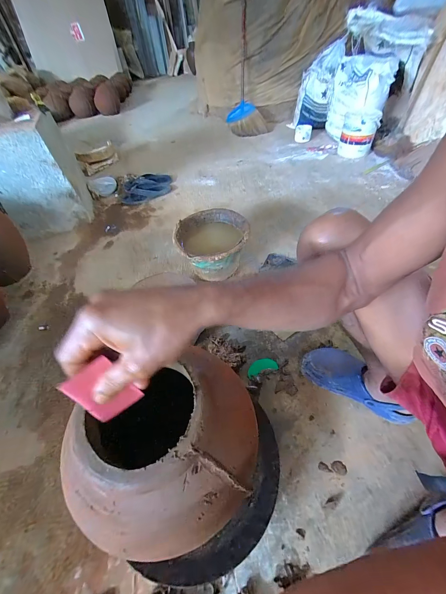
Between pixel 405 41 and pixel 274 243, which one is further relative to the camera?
pixel 405 41

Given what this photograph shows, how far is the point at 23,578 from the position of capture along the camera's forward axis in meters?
0.47

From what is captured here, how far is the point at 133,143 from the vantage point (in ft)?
6.91

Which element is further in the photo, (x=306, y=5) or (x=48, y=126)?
(x=306, y=5)

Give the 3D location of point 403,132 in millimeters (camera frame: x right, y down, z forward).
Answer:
(888, -811, 1247)

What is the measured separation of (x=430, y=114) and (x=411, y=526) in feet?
5.22

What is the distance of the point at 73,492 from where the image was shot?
0.26 meters

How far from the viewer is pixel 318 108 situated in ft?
4.82

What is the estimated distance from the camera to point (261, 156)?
144.9 centimetres

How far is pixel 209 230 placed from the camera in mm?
913

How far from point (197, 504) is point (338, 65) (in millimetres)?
1912

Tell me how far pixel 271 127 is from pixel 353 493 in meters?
2.02

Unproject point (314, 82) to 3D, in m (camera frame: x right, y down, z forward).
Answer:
(0.501, -1.174, 1.385)

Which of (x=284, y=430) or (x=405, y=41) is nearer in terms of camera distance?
(x=284, y=430)

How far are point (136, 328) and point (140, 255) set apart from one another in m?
0.90

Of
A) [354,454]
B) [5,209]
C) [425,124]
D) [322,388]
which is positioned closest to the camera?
[354,454]

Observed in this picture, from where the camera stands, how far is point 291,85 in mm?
1610

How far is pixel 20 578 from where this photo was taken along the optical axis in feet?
1.53

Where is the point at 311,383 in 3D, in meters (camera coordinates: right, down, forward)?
(0.228, 0.224, 0.653)

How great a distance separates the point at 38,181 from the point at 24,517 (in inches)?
43.50

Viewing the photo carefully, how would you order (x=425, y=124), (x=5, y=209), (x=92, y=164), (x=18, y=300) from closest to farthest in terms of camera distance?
(x=18, y=300) < (x=5, y=209) < (x=425, y=124) < (x=92, y=164)

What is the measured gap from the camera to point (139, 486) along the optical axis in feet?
0.73

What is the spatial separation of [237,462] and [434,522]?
40.7cm
